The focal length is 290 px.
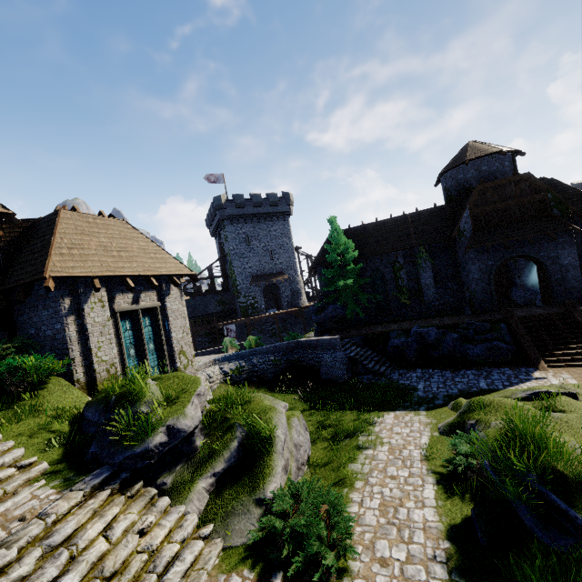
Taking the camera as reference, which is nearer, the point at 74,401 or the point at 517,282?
the point at 74,401

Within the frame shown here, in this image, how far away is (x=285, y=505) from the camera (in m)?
6.44

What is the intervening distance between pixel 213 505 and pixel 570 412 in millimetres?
11738

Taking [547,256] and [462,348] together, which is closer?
[462,348]

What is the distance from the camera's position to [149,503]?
6449 mm

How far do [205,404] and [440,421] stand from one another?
8.78 metres

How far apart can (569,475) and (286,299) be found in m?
38.1

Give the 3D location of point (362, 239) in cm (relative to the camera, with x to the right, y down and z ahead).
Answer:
(665, -479, 2712)

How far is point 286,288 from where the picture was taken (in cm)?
4316

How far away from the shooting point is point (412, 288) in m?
25.3

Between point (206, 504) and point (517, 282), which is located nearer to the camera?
point (206, 504)

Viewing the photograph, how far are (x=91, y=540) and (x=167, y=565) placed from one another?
1467mm

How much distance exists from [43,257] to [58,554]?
9.13m

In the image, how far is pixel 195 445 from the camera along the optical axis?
7613 mm

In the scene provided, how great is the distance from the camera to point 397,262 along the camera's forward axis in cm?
2538

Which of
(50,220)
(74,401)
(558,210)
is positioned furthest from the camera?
(558,210)

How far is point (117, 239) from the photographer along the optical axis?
43.9ft

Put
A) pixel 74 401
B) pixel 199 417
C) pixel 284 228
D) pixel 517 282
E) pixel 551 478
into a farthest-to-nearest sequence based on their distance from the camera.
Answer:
1. pixel 284 228
2. pixel 517 282
3. pixel 74 401
4. pixel 199 417
5. pixel 551 478

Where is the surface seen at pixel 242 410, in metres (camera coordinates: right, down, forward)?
(-1.48, 3.63, 8.83)

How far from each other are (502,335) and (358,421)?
1106 centimetres

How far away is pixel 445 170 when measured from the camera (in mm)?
24891

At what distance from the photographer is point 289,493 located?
679 centimetres

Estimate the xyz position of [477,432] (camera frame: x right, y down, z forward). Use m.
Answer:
(5.30, 4.01, 8.26)
